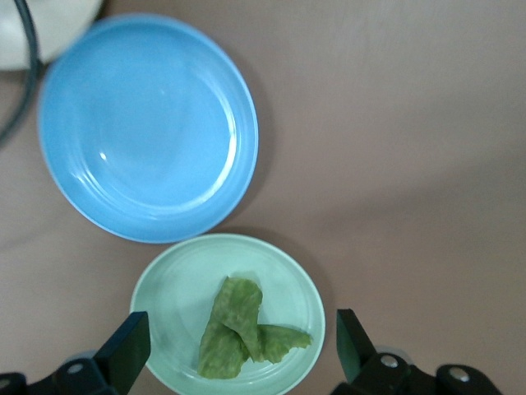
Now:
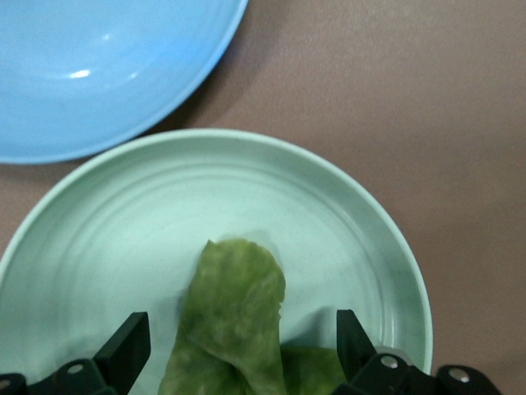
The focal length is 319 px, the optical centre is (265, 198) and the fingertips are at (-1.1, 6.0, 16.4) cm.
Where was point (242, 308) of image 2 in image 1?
[241, 308]
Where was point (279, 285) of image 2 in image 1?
[259, 297]
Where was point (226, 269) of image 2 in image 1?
[234, 291]
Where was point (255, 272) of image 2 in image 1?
[247, 292]
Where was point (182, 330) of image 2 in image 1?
[213, 314]
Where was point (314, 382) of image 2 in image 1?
[272, 341]
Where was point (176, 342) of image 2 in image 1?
[210, 319]
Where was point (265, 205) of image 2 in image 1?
[255, 260]
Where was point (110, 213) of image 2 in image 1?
[181, 259]
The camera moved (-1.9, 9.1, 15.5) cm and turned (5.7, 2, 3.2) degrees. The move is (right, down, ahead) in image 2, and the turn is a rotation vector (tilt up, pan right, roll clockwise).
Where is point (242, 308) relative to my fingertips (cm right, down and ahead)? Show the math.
In image 1: (241, 308)
Lens distortion: small
With the camera's turn undone = (241, 308) rotated by (-5.7, -2, -3.2) degrees = (236, 347)
Disparity in y = 347 - 308 = 39 px
Pixels from centre = 347 - 198 = 149 px
Depth = (focal length * move down - pixels from centre * move ahead) / disparity = (319 * 9.1 - 149 * 15.5) / 39 = (2902.9 - 2309.5) / 39 = 593.4 / 39 = 15.2 cm
Right of the camera = (x - centre x) * depth / focal length = (242 - 265) * 15.2 / 319 = -1.1 cm
Down from the camera = (y - centre y) * depth / focal length = (308 - 198) * 15.2 / 319 = 5.2 cm
Offset = (right, down, depth) - fingertips = (-1.1, 5.2, 15.2) - (-1.1, 6.0, 16.4) = (0.0, -0.8, -1.2) cm
Between the fingers? yes
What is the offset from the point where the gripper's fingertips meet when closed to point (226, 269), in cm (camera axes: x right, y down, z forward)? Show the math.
In image 1: (234, 291)
Lens distortion: small
With the camera's turn undone = (234, 291) rotated by (-5.7, -2, -3.2) degrees = (228, 329)
Disparity in y = 329 - 269 = 60 px
Pixels from centre = 329 - 198 = 131 px
Depth = (focal length * move down - pixels from centre * move ahead) / disparity = (319 * 9.1 - 131 * 15.5) / 60 = (2902.9 - 2030.5) / 60 = 872.4 / 60 = 14.5 cm
Right of the camera = (x - centre x) * depth / focal length = (226 - 265) * 14.5 / 319 = -1.8 cm
Down from the camera = (y - centre y) * depth / focal length = (269 - 198) * 14.5 / 319 = 3.2 cm
Offset = (right, down, depth) - fingertips = (-1.8, 3.2, 14.5) - (-1.1, 6.0, 16.4) = (-0.7, -2.8, -1.9) cm
Between the fingers? no
